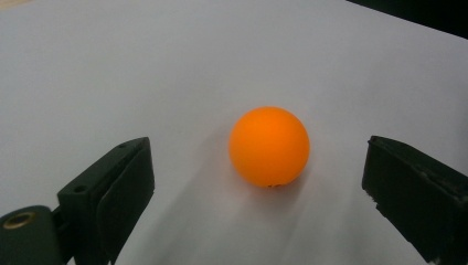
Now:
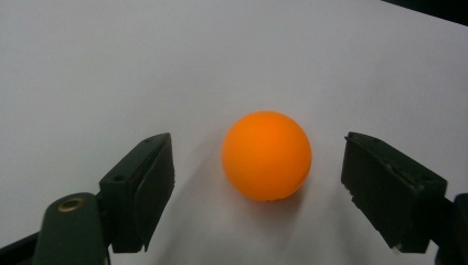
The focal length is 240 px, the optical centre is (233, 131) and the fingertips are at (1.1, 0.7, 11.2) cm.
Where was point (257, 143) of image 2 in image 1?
[261, 135]
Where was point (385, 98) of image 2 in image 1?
[380, 100]
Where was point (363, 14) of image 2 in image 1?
[361, 23]
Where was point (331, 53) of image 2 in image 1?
[330, 58]
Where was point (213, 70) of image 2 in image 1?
[217, 72]
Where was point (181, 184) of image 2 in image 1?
[189, 176]
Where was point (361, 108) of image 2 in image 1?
[357, 108]
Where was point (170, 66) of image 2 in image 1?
[176, 69]
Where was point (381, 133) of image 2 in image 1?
[377, 131]
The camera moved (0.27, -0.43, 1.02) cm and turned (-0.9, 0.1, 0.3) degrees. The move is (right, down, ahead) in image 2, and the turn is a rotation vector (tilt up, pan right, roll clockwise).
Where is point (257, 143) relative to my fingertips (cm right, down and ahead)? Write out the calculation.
Same point in image 1: (261, 135)
Lens distortion: small
Corrected for the turn = (261, 135) rotated by (0.9, -0.1, -0.3) degrees = (261, 131)
Disparity in y = 131 - 143 = -12 px
Pixels from centre = 131 - 131 = 0 px
Depth = (focal length * move down - pixels from centre * move ahead) / disparity = (240 * (-0.43) - 0 * 1.02) / (-12) = (-103.2 - 0) / (-12) = -103.2 / (-12) = 8.6 cm
Right of the camera = (x - centre x) * depth / focal length = (257 - 233) * 8.6 / 240 = 0.9 cm
Down from the camera = (y - centre y) * depth / focal length = (143 - 131) * 8.6 / 240 = 0.4 cm
From the fingertips = (right, down, depth) - fingertips = (0.9, 0.4, 8.6) - (1.1, 0.7, 11.2) = (-0.2, -0.3, -2.6) cm
Between the fingers? maybe
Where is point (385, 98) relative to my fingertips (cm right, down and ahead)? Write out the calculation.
Same point in image 1: (380, 100)
Lens distortion: small
Corrected for the turn = (380, 100) rotated by (0.9, -0.1, -0.3) degrees = (380, 95)
Disparity in x = 380 - 385 = -5 px, too small to triangulate
Depth by eye ~ 16.4 cm
Right of the camera ~ 10.6 cm
Down from the camera ~ -2.3 cm
From the fingertips = (right, down, depth) - fingertips = (10.6, -2.3, 16.4) - (1.1, 0.7, 11.2) = (9.5, -3.0, 5.2) cm
Between the fingers? no
